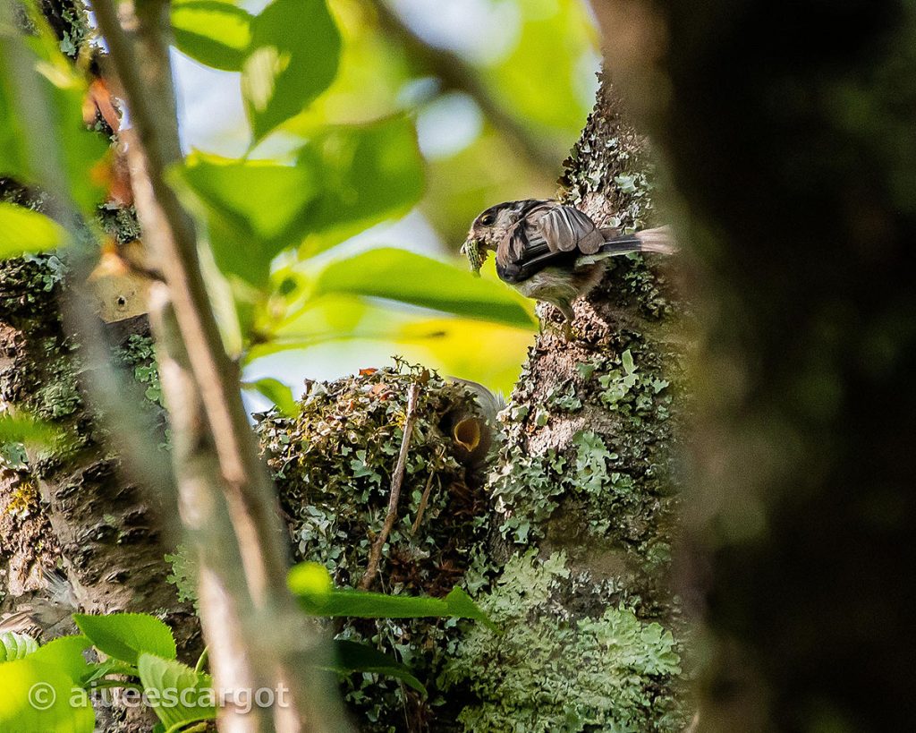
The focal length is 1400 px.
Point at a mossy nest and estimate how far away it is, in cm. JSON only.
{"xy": [354, 511], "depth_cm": 65.5}
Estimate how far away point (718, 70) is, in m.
0.324
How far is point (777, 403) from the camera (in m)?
0.328
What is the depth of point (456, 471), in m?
0.683
